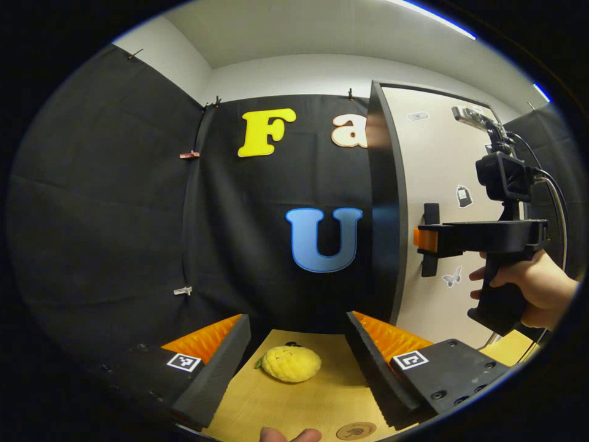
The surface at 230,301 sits 81 cm from the camera.
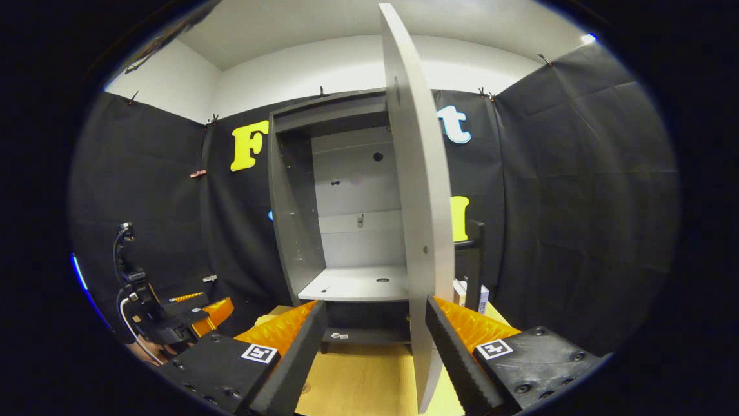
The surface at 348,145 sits 78 cm from the camera.
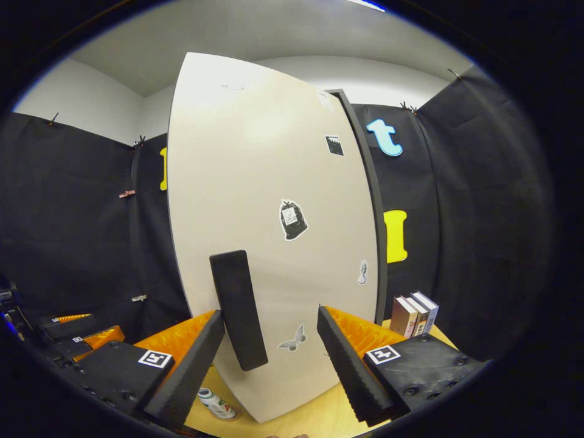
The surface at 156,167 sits 85 cm from the camera.
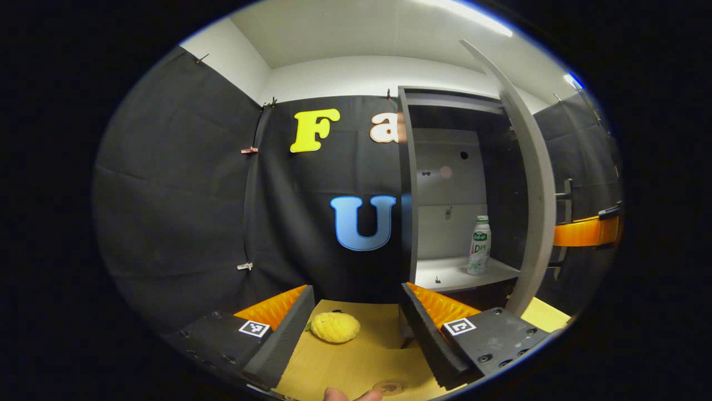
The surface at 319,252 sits 83 cm from the camera.
